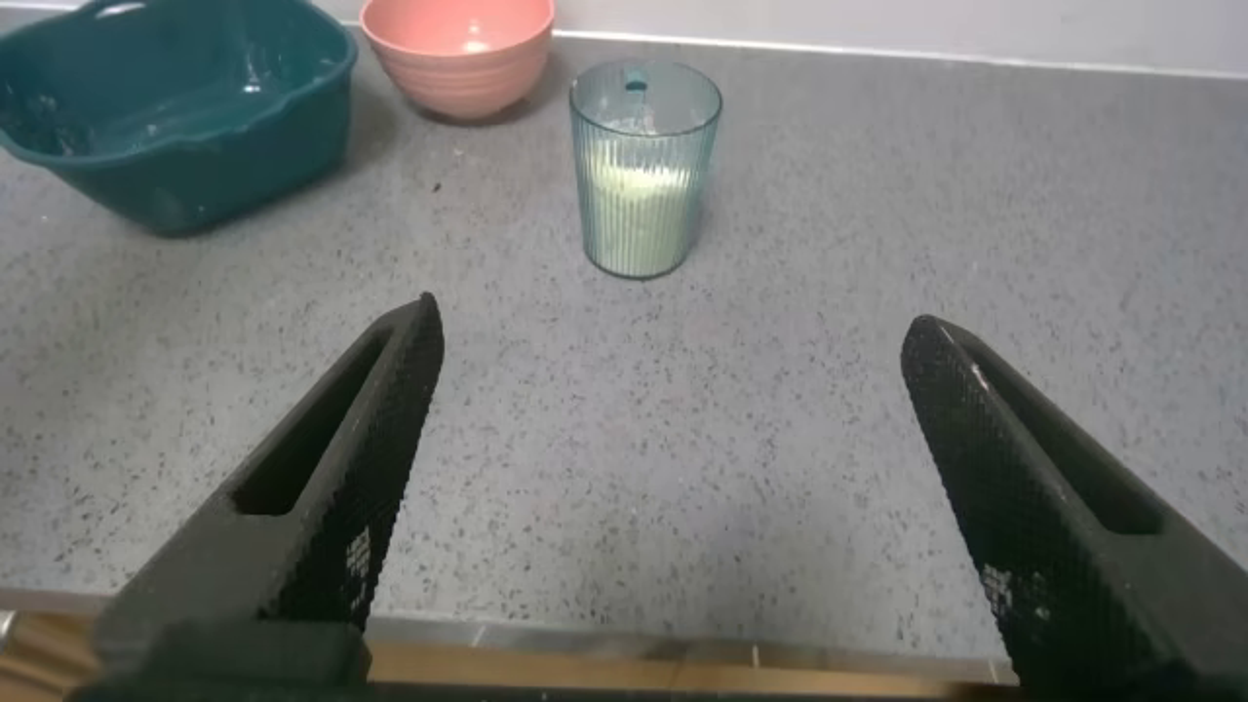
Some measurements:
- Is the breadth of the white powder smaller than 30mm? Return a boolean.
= false
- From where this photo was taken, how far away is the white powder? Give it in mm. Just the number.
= 356
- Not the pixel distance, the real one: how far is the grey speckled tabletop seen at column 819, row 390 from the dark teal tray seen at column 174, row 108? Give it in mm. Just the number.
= 526
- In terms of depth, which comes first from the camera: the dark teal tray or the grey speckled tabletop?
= grey speckled tabletop
